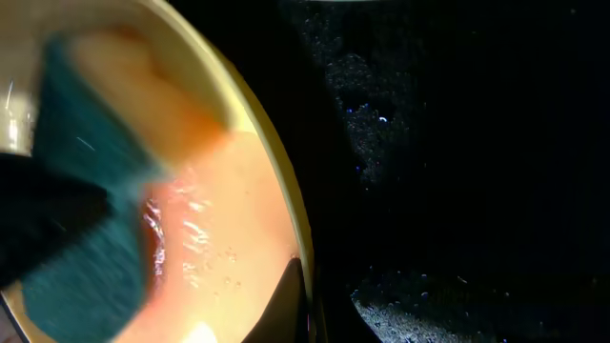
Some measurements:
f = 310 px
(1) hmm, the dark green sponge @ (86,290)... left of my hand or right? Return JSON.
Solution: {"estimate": "left"}
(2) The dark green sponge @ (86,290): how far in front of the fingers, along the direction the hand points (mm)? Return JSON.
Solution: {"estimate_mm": 26}
